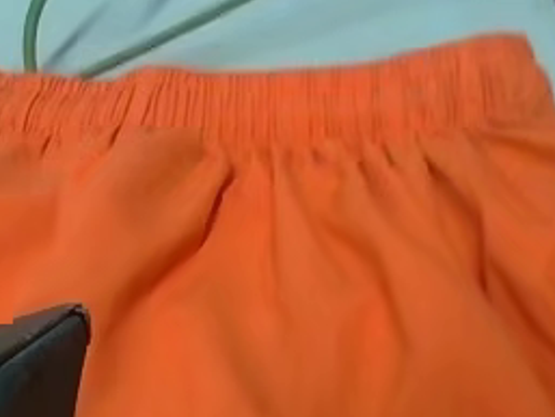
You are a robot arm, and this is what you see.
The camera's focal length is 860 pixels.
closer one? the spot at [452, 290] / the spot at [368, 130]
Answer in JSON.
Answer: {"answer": "spot at [452, 290]"}
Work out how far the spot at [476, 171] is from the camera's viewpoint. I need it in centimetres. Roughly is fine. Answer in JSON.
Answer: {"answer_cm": 25}
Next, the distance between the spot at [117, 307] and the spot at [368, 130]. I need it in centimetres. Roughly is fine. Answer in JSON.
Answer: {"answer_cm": 10}
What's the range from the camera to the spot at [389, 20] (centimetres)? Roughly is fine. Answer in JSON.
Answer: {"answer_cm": 33}
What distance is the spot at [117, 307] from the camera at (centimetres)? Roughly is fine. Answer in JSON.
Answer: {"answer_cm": 23}
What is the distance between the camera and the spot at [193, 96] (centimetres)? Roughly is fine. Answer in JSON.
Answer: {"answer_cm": 29}
